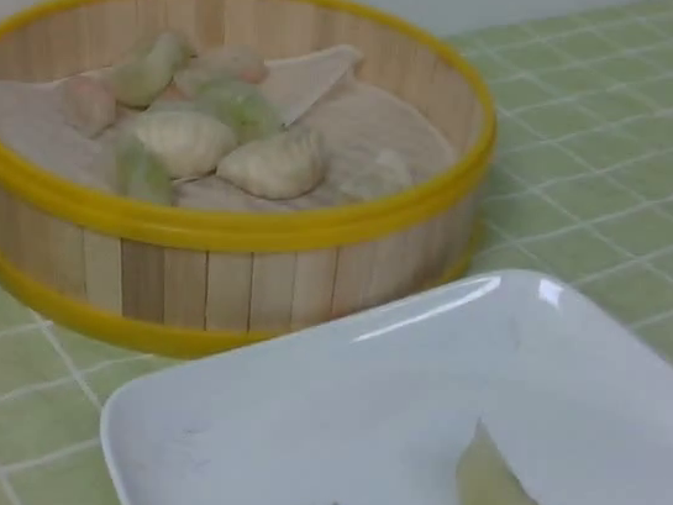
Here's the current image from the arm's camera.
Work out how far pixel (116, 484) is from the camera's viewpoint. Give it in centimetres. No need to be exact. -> 38 centimetres
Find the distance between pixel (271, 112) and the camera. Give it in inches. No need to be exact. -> 23 inches
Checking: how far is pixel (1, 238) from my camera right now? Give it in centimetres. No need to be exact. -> 49 centimetres
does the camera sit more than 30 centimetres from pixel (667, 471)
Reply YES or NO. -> YES
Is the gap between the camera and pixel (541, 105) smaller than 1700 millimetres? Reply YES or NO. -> YES
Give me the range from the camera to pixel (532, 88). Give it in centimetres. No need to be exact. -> 74 centimetres
